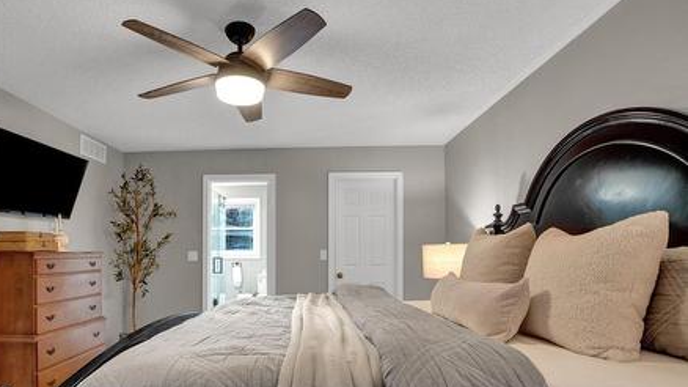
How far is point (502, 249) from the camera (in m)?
1.904
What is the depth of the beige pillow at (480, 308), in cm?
141.0
